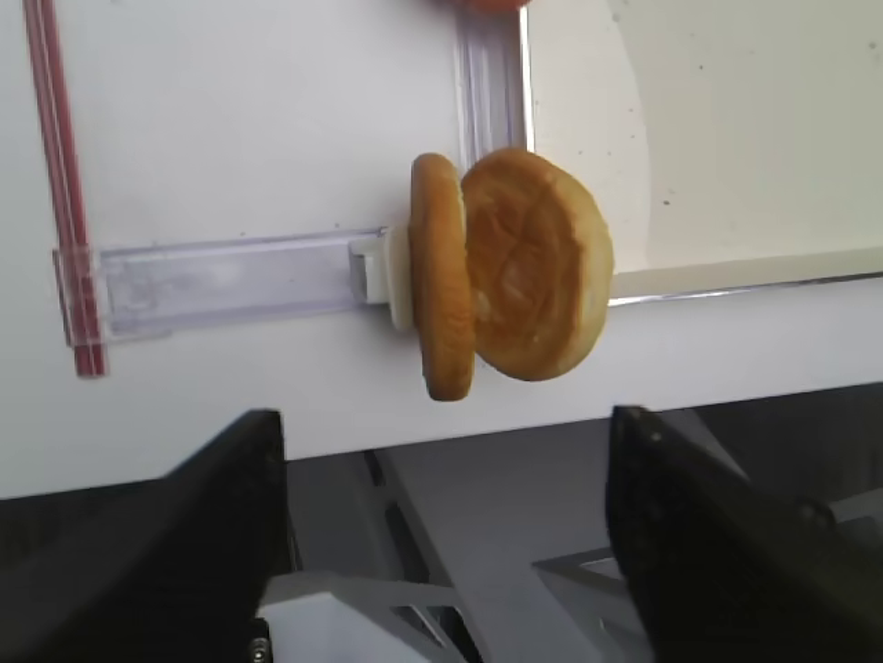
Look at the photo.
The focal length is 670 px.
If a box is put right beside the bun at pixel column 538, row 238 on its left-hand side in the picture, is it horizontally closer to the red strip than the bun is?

Yes

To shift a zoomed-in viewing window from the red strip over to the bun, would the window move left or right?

Right

